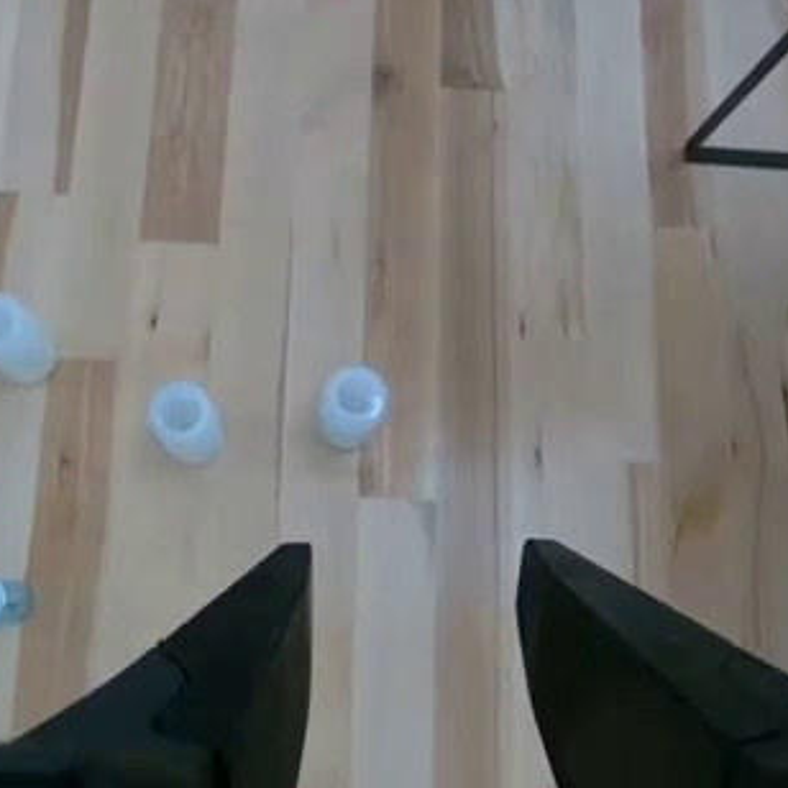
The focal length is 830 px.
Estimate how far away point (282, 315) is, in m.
0.487
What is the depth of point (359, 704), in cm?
44.6
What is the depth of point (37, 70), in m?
0.509
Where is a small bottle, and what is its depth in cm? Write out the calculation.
Position in the image: (356, 397)
Endpoints: (321, 408), (387, 408)
Apparent size = 387 - 321 = 66 px
Real size ≈ 3.3 cm
Depth = focal length * real size / apparent size = 830 * 3.3 / 66 = 41.5 cm
